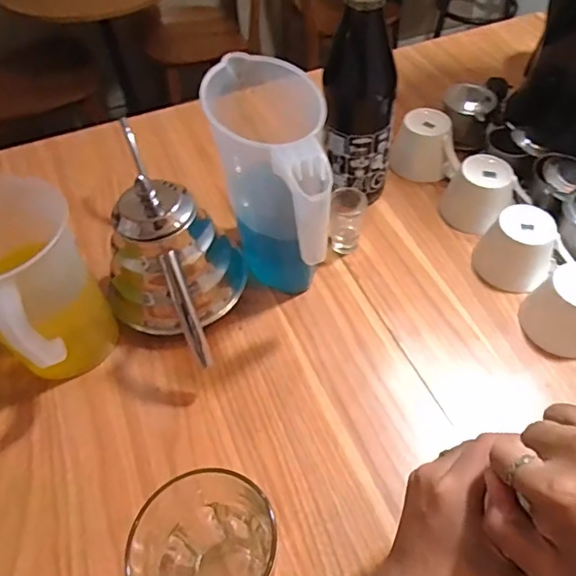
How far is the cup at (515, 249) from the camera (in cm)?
58.0
